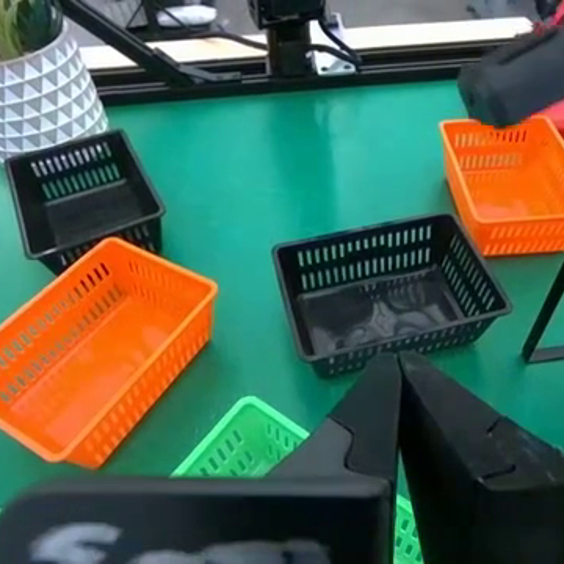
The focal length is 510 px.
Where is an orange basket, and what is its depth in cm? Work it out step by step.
Position in the image: (69, 370)
Opposite edges: (33, 298), (154, 401)
Size in pixels = sqrt((154 - 33)^2 + (401 - 298)^2) = 159 px
Physical size: about 11.2 cm
Distance from the camera = focal length * physical size / size in pixels = 510 * 11.2 / 159 = 35.9 cm
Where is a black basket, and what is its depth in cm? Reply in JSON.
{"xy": [390, 289], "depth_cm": 42.8}
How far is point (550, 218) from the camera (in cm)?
40.3
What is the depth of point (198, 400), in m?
0.36
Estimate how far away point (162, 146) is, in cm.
57.0
